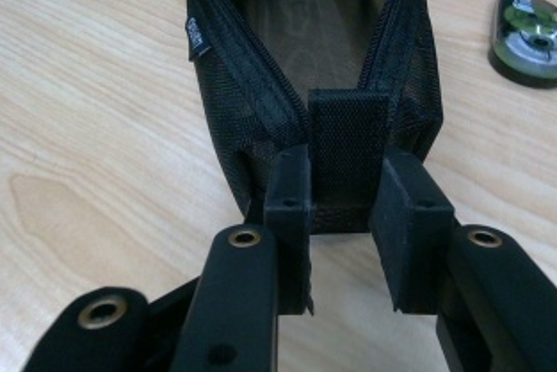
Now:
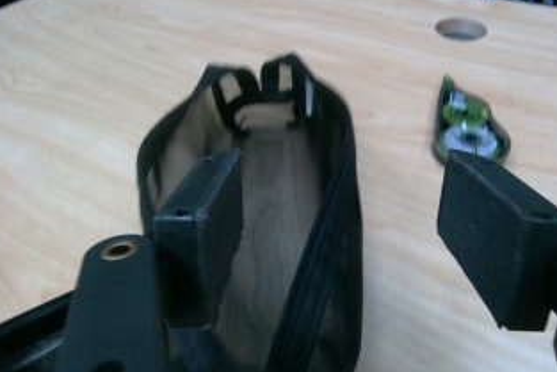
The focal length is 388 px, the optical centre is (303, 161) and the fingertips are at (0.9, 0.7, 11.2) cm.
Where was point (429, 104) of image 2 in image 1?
[485, 8]
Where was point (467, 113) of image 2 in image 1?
[535, 16]
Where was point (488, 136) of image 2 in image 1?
out of view
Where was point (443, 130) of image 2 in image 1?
[506, 33]
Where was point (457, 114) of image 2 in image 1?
[524, 17]
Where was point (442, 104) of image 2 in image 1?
[503, 7]
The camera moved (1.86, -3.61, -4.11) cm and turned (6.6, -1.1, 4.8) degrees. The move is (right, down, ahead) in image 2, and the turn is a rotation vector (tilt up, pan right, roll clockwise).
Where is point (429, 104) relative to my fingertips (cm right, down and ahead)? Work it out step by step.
Match in image 1: (485, 8)
Lens distortion: small
With the camera's turn undone = (485, 8) rotated by (-6.6, 1.1, -4.8) degrees = (475, 42)
Shift in y = 42 − 104 = -62 px
Pixels from centre = 42 − 161 = -119 px
Depth = (focal length × move down − pixels from centre × move ahead) ÷ shift = (388 × (-3.61) − (-119) × (-4.11)) ÷ (-62) = (-1400.68 − 489.09) ÷ (-62) = -1889.77 ÷ (-62) = 30.5 cm
Right of the camera = (x − centre x) × depth ÷ focal length = (429 − 303) × 30.5 ÷ 388 = 9.9 cm
Down from the camera = (y − centre y) × depth ÷ focal length = (104 − 161) × 30.5 ÷ 388 = -4.5 cm
From the fingertips = (right, down, depth) − fingertips = (9.9, -4.5, 30.5) − (0.9, 0.7, 11.2) = (9.0, -5.2, 19.3) cm
Would the fingertips close on that exact spot? no
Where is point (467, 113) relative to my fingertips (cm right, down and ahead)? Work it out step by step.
Match in image 1: (535, 16)
Lens distortion: small
With the camera's turn undone = (535, 16) rotated by (-6.6, 1.1, -4.8) degrees = (525, 45)
Shift in y = 45 − 113 = -68 px
Pixels from centre = 45 − 161 = -116 px
Depth = (focal length × move down − pixels from centre × move ahead) ÷ shift = (388 × (-3.61) − (-116) × (-4.11)) ÷ (-68) = (-1400.68 − 476.76) ÷ (-68) = -1877.44 ÷ (-68) = 27.6 cm
Right of the camera = (x − centre x) × depth ÷ focal length = (467 − 303) × 27.6 ÷ 388 = 11.7 cm
Down from the camera = (y − centre y) × depth ÷ focal length = (113 − 161) × 27.6 ÷ 388 = -3.4 cm
From the fingertips = (right, down, depth) − fingertips = (11.7, -3.4, 27.6) − (0.9, 0.7, 11.2) = (10.8, -4.1, 16.4) cm
Would the fingertips close on that exact spot? no
